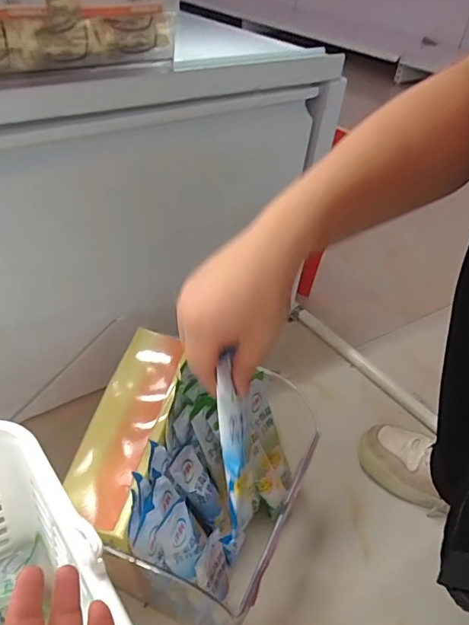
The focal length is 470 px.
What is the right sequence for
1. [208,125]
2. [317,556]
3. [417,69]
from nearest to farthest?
1. [317,556]
2. [208,125]
3. [417,69]

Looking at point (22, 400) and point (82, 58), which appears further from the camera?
point (22, 400)

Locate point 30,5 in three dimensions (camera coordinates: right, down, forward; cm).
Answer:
(-16.8, -24.2, 41.0)

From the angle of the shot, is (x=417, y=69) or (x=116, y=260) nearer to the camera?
(x=116, y=260)

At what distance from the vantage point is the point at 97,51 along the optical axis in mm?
462

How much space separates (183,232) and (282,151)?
0.543 ft

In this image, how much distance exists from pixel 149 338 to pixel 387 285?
517mm

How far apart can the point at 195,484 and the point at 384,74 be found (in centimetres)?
198.5

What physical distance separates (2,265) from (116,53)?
0.772ft

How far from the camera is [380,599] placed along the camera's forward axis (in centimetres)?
46.9

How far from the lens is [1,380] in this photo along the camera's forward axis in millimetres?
559

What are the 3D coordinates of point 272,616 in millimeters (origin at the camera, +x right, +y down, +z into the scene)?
(39, 317, 445)

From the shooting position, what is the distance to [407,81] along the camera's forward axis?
6.736 ft

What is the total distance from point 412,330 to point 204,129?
0.514 m

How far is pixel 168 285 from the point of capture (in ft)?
2.038

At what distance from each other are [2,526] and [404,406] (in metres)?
0.563

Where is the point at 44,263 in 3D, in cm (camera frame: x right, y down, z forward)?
(-21.6, -5.0, 52.6)

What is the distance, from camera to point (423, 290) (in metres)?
0.884

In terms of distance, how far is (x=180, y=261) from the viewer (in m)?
0.615

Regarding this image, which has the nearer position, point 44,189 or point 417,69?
point 44,189

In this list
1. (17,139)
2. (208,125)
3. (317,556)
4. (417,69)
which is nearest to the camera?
(17,139)

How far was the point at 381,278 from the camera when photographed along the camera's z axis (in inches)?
34.68

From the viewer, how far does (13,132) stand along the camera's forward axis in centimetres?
44.4
